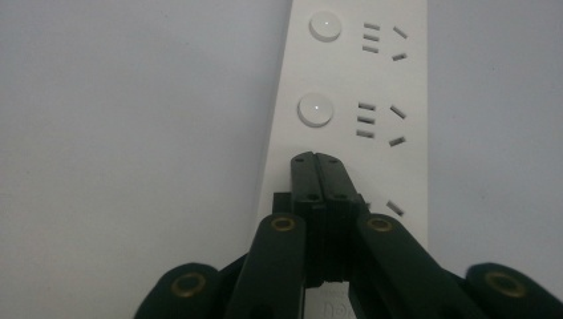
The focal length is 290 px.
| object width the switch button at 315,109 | 1.5 cm |
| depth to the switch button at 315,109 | 12.5 cm |
